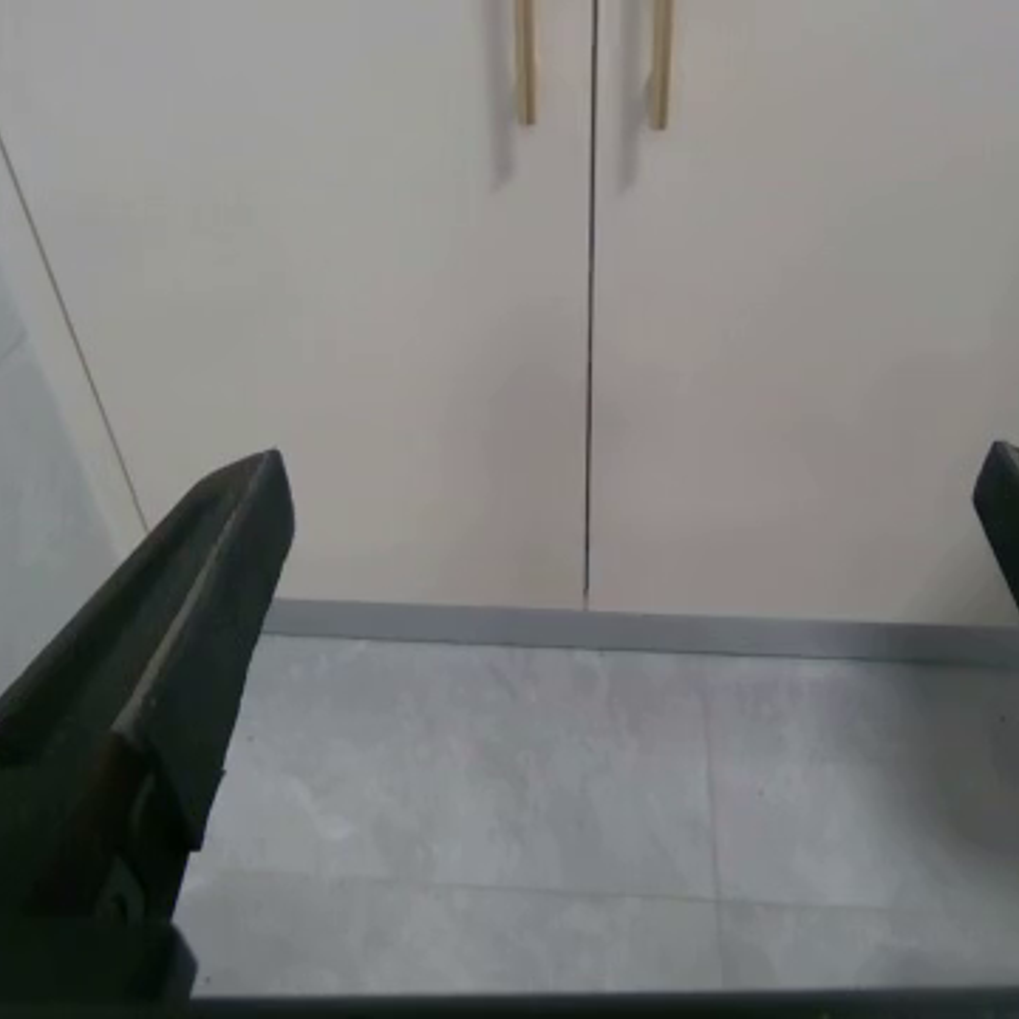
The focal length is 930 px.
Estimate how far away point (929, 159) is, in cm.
61.7
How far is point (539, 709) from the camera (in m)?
0.98
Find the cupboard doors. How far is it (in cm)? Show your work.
Position in the image: (318, 284)
Edge pixels: (66, 302), (587, 302)
Apparent span = 587 − 66 = 521 px
Real span ≈ 40.2 cm
Distance = focal length × real span ÷ apparent span = 930 × 40.2 ÷ 521 = 71.8 cm
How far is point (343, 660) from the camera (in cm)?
101.9
